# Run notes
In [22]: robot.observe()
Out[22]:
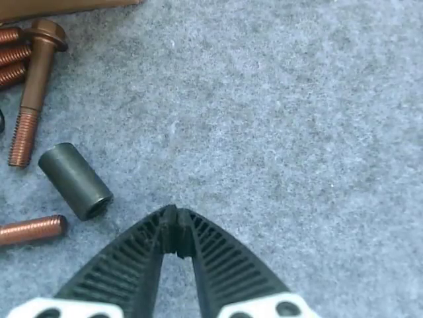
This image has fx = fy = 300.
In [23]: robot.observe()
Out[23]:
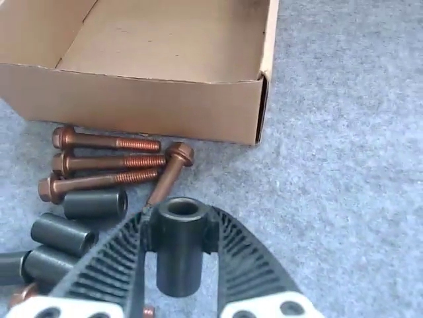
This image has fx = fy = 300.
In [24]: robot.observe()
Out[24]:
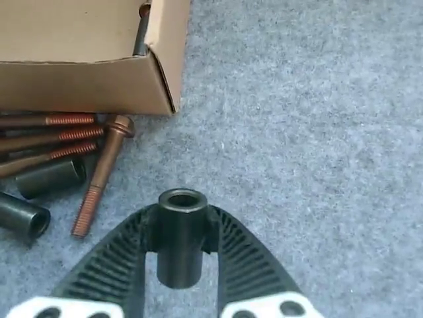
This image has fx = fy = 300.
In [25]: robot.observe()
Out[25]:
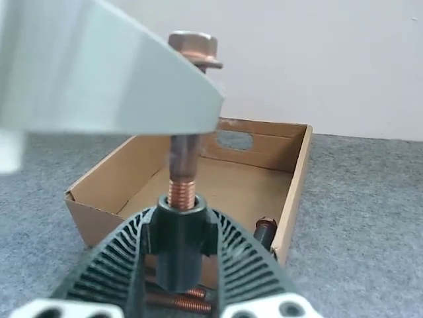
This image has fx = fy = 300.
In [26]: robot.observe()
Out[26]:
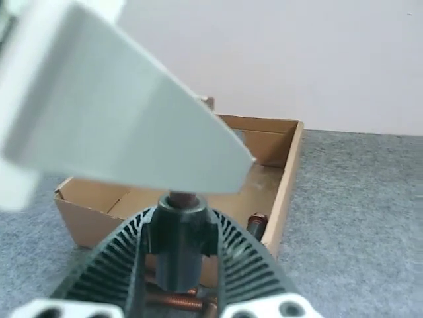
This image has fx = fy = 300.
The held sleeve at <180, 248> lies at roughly four inches from the camera.
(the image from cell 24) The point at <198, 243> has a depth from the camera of four inches.
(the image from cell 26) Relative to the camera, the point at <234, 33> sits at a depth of sixteen inches.
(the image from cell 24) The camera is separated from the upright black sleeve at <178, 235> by four inches.
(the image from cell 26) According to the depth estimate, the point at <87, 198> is eleven inches from the camera.
